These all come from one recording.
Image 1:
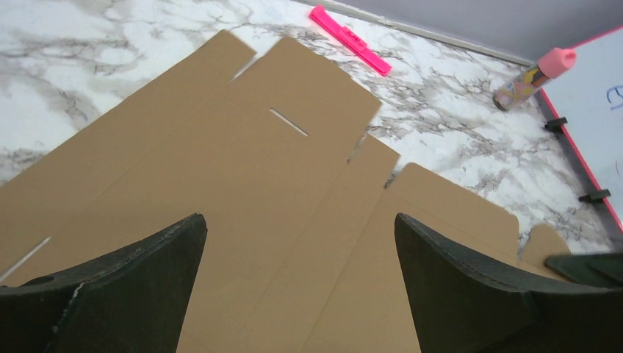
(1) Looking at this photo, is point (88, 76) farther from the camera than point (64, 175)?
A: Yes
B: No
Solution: A
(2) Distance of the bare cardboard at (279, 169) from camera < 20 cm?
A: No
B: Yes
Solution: A
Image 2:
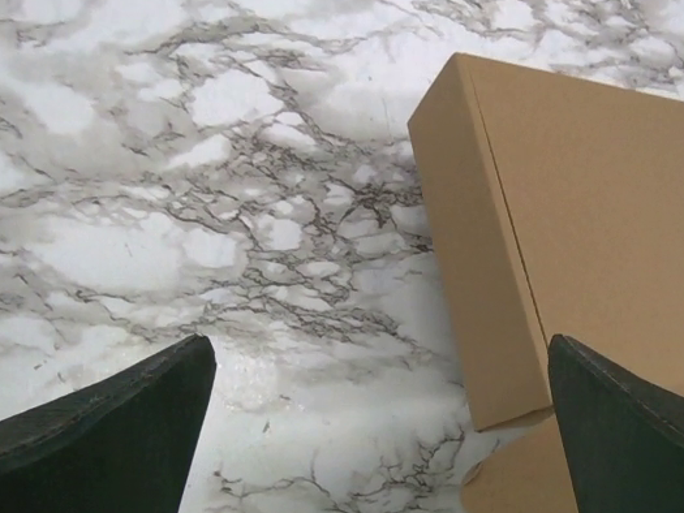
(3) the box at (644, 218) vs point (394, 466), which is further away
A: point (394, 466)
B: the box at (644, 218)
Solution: A
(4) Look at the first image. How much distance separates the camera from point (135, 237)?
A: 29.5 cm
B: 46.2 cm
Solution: A
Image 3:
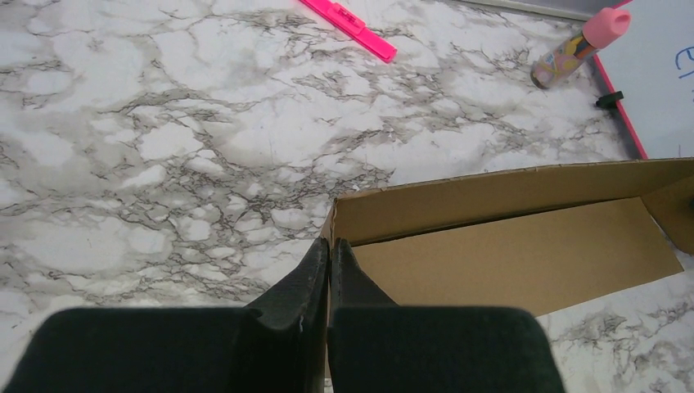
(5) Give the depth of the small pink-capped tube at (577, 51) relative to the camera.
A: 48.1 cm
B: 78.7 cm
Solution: A
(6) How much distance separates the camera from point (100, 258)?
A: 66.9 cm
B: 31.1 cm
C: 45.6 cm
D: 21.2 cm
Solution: B
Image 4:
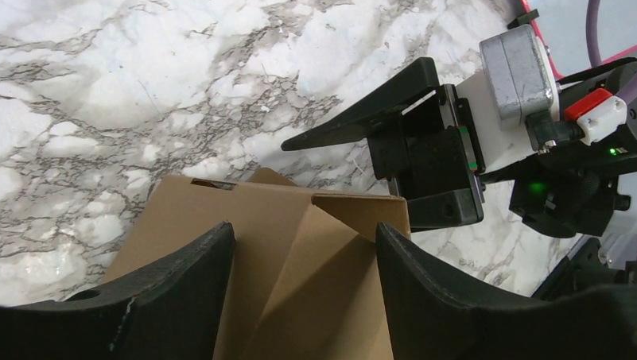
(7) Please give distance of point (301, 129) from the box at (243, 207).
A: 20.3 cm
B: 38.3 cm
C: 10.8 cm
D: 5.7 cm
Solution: A
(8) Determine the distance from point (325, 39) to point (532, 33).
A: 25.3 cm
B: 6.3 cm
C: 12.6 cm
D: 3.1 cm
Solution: A
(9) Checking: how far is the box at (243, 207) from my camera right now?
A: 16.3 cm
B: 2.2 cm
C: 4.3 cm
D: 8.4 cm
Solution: A
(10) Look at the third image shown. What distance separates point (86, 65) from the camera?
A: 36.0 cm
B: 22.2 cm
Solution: A
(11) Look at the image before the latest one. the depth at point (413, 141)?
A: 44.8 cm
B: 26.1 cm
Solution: A
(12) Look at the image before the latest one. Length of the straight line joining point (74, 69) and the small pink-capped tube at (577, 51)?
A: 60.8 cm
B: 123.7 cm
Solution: A
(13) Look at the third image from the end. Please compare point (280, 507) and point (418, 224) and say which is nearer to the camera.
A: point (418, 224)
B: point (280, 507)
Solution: B
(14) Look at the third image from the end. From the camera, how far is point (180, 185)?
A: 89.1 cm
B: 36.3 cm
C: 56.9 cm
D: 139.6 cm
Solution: B
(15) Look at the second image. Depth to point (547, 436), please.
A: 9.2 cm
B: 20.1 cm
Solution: B
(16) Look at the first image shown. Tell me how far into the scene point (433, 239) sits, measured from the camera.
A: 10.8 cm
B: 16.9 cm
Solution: A
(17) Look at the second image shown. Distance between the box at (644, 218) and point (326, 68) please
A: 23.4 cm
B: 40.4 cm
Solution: A
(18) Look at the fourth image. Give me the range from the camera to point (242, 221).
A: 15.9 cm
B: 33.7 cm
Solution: A
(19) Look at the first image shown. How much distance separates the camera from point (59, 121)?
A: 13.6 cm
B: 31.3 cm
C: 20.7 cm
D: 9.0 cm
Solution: B
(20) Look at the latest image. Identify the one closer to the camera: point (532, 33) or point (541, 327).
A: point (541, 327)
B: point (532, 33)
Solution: A
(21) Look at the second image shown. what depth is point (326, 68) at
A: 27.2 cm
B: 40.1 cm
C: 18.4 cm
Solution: B
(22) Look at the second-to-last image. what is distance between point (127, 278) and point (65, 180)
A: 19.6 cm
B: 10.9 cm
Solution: B
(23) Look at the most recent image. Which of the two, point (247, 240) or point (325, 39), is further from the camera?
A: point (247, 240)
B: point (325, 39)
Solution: B
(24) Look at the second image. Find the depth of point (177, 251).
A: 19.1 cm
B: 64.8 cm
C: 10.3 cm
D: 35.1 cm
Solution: D
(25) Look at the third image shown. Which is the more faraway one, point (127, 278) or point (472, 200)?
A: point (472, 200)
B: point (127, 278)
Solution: B
